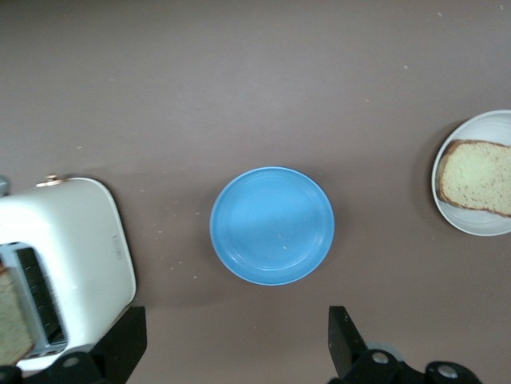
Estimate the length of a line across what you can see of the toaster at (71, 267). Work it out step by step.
Physical size ≈ 16.3 cm
Opposite edges: (12, 278), (130, 258)
Apparent size = sqrt((130 - 12)^2 + (278 - 258)^2) = 120 px
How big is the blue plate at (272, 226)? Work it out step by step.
Physical size ≈ 20.0 cm
Opposite edges: (210, 226), (334, 226)
Apparent size = 334 - 210 = 124 px
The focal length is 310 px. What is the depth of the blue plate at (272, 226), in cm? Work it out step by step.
Depth = focal length * physical size / apparent size = 310 * 20.0 / 124 = 50.0 cm
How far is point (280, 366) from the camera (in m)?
0.57
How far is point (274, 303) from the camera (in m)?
0.55
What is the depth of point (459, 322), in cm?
55.7
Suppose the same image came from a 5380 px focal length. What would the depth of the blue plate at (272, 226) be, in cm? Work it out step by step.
Depth = focal length * physical size / apparent size = 5380 * 20.0 / 124 = 867.7 cm
